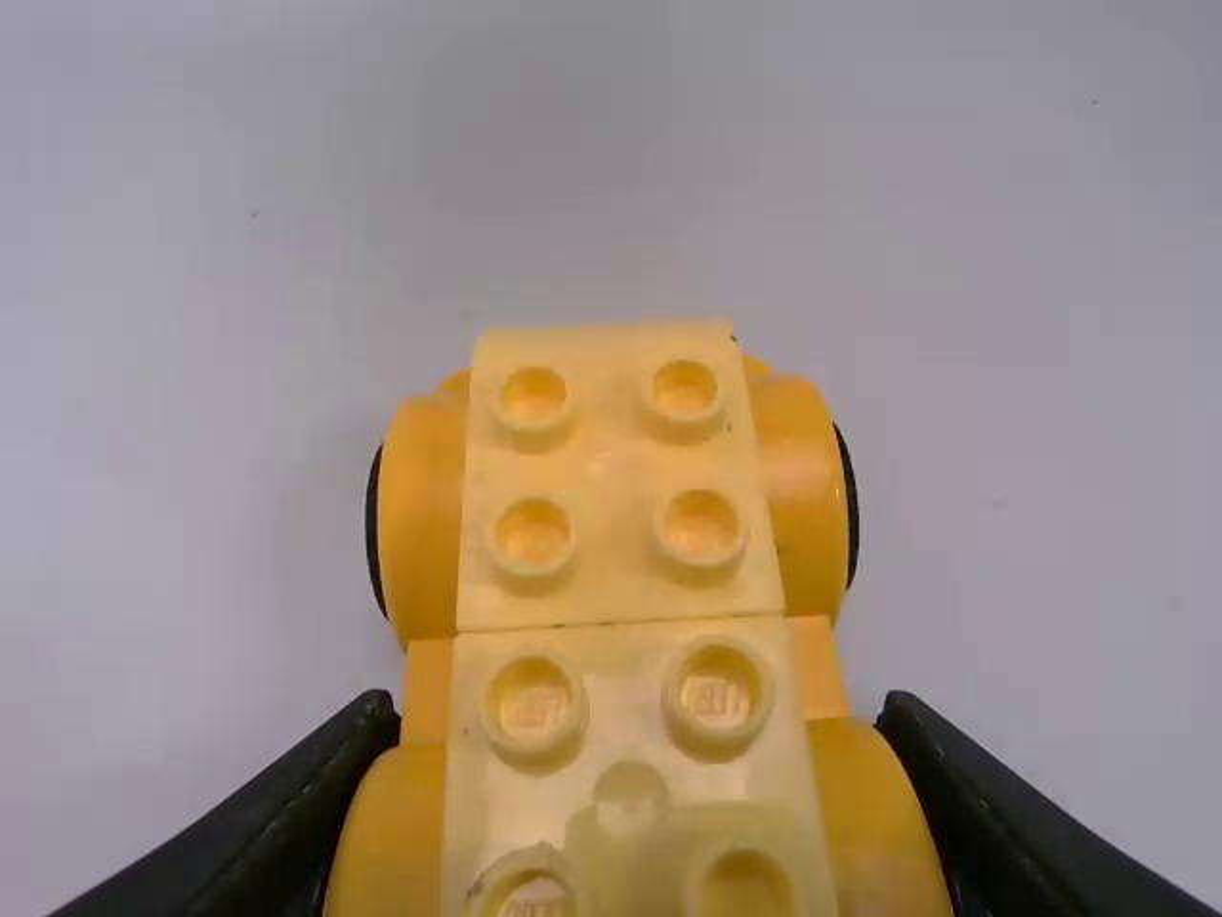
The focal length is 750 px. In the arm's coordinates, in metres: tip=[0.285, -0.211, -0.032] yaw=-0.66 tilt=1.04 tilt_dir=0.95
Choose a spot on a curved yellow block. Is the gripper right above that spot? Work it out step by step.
Curved yellow block: pixel (881, 845)
Spot straight below the gripper: (631, 736)
Offset right in the picture ≈ 0.024 m
Offset up in the picture ≈ -0.015 m
Picture right, in the arm's axes = (cos(yaw), sin(yaw)) = (cos(-0.66), sin(-0.66)) = (0.790, -0.613)
Picture up, in the arm's axes = (-sin(yaw), cos(yaw)) = (0.613, 0.790)
Move = offset right · picture right + offset up · picture up = 0.024 · (0.790, -0.613) + (-0.015) · (0.613, 0.790) = (0.010, -0.027) m
New position = tip + move = (0.285, -0.211) + (0.010, -0.027) = (0.295, -0.238) m
Length of the move = √(0.010² + (-0.027)²) = 0.029 m
Lined up (within 0.02 m)? 0.029 ≥ 0.02, so no
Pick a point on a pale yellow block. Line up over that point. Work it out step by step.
Pale yellow block: pixel (631, 778)
Spot straight below the gripper: (631, 736)
Offset right in the picture ≈ 0.002 m
Offset up in the picture ≈ -0.010 m
Picture right, in the arm's axes = (cos(yaw), sin(yaw)) = (cos(-0.66), sin(-0.66)) = (0.790, -0.613)
Picture up, in the arm's axes = (-sin(yaw), cos(yaw)) = (0.613, 0.790)
Move = offset right · picture right + offset up · picture up = 0.002 · (0.790, -0.613) + (-0.010) · (0.613, 0.790) = (-0.005, -0.009) m
New position = tip + move = (0.285, -0.211) + (-0.005, -0.009) = (0.280, -0.220) m
Length of the move = √((-0.005)² + (-0.009)²) = 0.010 m
Lined up before the move (within 0.02 m)? 0.010 < 0.02, so yes
